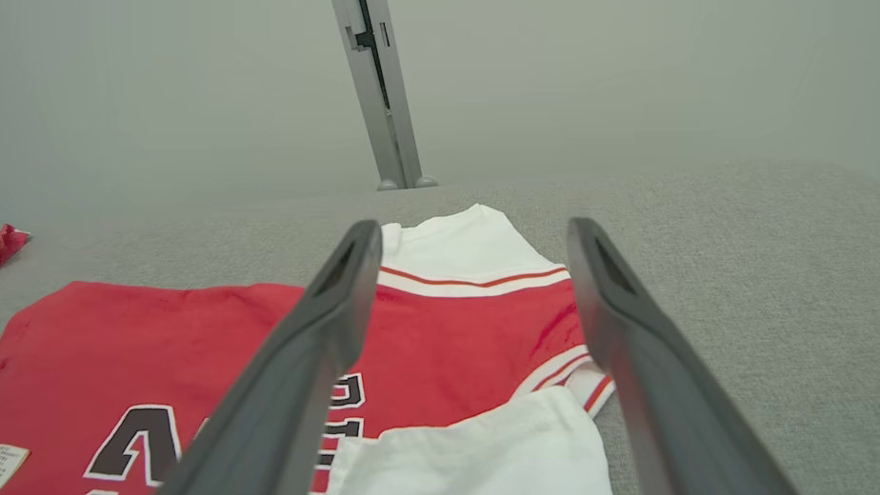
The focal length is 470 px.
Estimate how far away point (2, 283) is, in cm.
45.3
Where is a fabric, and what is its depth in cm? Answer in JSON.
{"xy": [497, 476], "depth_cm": 20.6}
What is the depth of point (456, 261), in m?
0.356
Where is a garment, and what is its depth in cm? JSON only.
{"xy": [120, 360], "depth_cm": 31.0}
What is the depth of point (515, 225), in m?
0.404
